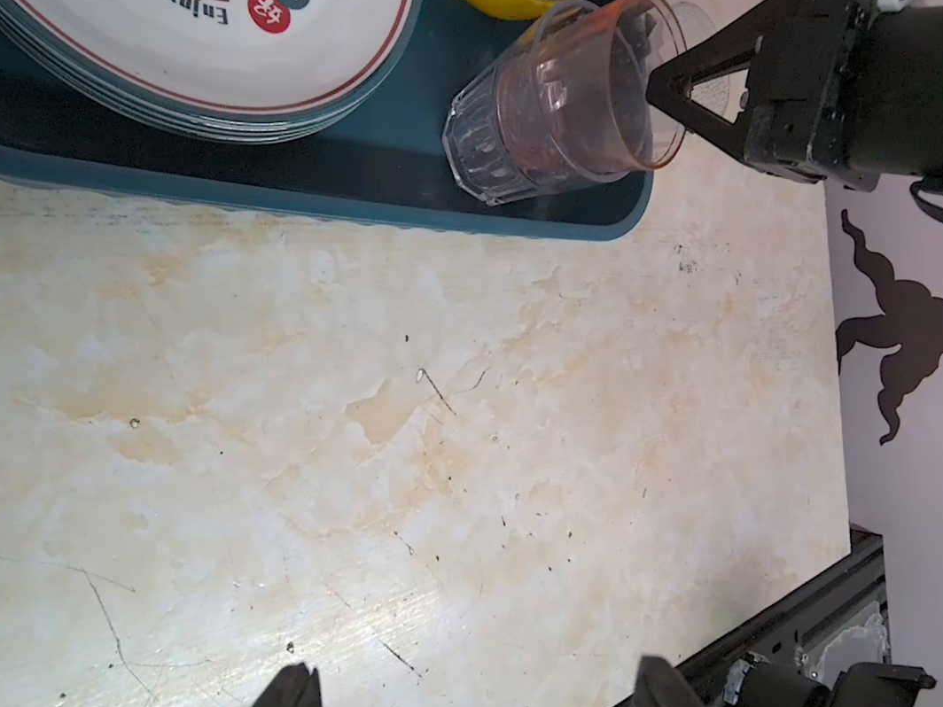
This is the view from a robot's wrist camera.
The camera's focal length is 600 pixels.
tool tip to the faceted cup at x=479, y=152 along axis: 0.275 meters
